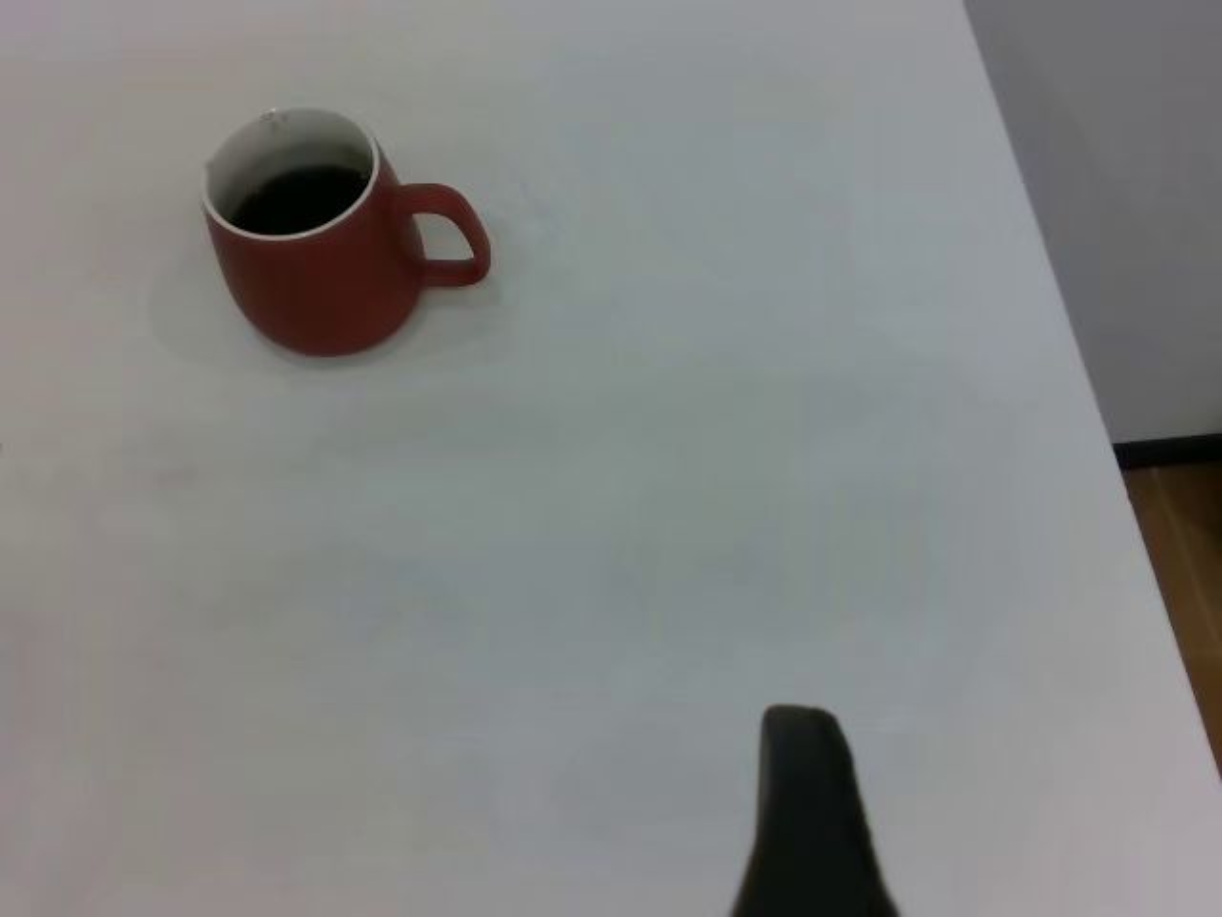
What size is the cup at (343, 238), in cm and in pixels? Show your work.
Physical size ≈ 11.8 cm
Edges: (267, 114), (398, 327)
Size in pixels = √((398 − 267)² + (327 − 114)²) = 250 px
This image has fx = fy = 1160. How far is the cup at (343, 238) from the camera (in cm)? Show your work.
Depth = focal length × physical size ÷ size in pixels = 1160 × 11.8 ÷ 250 = 54.8 cm
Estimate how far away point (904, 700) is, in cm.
48.4
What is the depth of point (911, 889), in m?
0.448
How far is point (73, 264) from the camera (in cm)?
60.4
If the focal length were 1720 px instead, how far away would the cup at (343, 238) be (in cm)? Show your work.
Depth = focal length × physical size ÷ size in pixels = 1720 × 11.8 ÷ 250 = 81.2 cm
